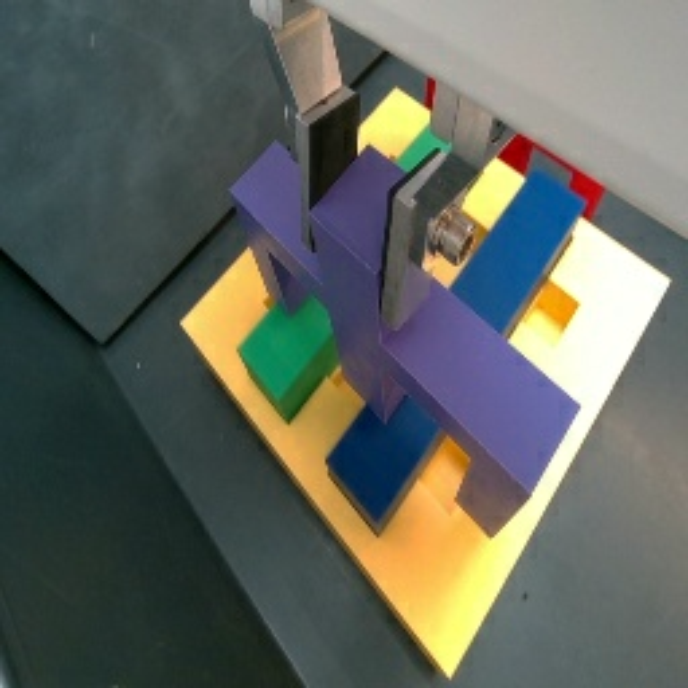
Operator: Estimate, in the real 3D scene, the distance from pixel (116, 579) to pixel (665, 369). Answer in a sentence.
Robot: distance from pixel (116, 579) to pixel (665, 369) is roughly 36.4 centimetres
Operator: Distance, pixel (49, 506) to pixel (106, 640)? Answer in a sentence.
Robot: The distance separating pixel (49, 506) and pixel (106, 640) is roughly 6.0 centimetres.
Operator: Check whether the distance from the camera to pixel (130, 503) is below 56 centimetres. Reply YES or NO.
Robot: YES
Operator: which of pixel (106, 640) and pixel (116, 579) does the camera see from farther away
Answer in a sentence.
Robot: Of pixel (106, 640) and pixel (116, 579), the one sitting further away is pixel (116, 579).
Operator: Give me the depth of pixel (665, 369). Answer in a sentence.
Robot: The distance between the lens and pixel (665, 369) is 29.9 centimetres.
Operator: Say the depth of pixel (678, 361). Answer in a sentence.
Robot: The camera sees pixel (678, 361) at a depth of 30.0 centimetres.
